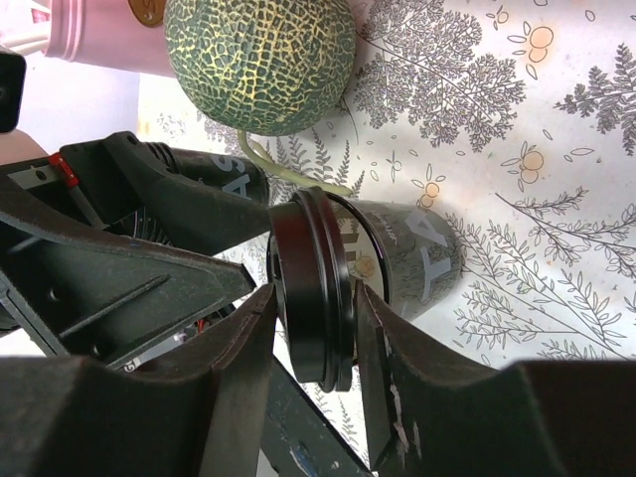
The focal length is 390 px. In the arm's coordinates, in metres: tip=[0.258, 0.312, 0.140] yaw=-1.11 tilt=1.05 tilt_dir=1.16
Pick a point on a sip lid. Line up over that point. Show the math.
Sip lid: at (308, 272)
Going straight down, the gripper lands at: (409, 271)
Offset right in the image ≈ 0.005 m (measured in the arm's xy plane; from this camera angle, the point appears left of the landing spot)
Offset up in the image ≈ 0.010 m
Image right, in the arm's axes = (cos(yaw), sin(yaw)) = (cos(-1.11), sin(-1.11)) = (0.445, -0.896)
Image up, in the arm's axes = (-sin(yaw), cos(yaw)) = (0.896, 0.445)
Move = offset right * image right + offset up * image up = 0.005 * (0.445, -0.896) + 0.010 * (0.896, 0.445) = (0.011, 0.000) m
Goal = tip + move = (0.258, 0.312) + (0.011, 0.000) = (0.269, 0.312) m
Length of the move = sqrt(0.011^2 + 0.000^2) = 0.011 m
Already lined up (within 0.02 m)? 0.011 < 0.02, so yes
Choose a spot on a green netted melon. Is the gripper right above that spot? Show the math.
Green netted melon: at (263, 67)
Going straight down, the gripper lands at: (409, 271)
Offset right in the image ≈ -0.075 m
Offset up in the image ≈ 0.104 m
Image right, in the arm's axes = (cos(yaw), sin(yaw)) = (cos(-1.11), sin(-1.11)) = (0.445, -0.896)
Image up, in the arm's axes = (-sin(yaw), cos(yaw)) = (0.896, 0.445)
Move = offset right * image right + offset up * image up = -0.075 * (0.445, -0.896) + 0.104 * (0.896, 0.445) = (0.060, 0.113) m
Goal = tip + move = (0.258, 0.312) + (0.060, 0.113) = (0.318, 0.425) m
Length of the move = sqrt(0.060^2 + 0.113^2) = 0.128 m
Lined up (within 0.02 m)? 0.128 >= 0.02, so no
